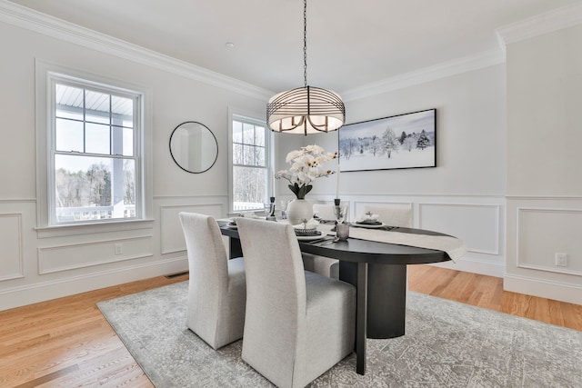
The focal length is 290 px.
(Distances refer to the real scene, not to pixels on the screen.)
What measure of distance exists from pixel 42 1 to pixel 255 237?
9.30ft

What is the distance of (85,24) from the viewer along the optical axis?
2779 mm

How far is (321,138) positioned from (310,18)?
2.53 metres

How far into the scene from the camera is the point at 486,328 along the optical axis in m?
2.14

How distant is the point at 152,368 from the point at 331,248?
1.27 m

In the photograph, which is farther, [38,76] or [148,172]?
[148,172]

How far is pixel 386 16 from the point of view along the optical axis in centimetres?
265

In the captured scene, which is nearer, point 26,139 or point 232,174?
point 26,139

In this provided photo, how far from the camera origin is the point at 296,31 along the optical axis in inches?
114

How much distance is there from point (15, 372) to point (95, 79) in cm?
264

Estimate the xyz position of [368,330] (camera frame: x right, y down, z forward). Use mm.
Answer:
(546, 958, 2008)

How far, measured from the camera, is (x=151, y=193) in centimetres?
340

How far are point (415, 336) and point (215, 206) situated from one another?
2.94m

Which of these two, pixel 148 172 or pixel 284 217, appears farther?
pixel 148 172

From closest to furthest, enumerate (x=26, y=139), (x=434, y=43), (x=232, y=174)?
(x=26, y=139), (x=434, y=43), (x=232, y=174)

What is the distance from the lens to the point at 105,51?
306 cm

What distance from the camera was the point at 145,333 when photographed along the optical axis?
6.79 ft

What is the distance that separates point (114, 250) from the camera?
315 centimetres

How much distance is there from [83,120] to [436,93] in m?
4.25

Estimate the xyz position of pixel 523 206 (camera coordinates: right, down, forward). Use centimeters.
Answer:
(236, 13, 290)

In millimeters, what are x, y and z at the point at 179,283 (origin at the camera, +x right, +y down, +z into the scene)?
(-1247, 998, 3199)

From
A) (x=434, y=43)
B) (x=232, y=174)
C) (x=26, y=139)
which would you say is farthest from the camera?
(x=232, y=174)

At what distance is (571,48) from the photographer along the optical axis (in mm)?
2691
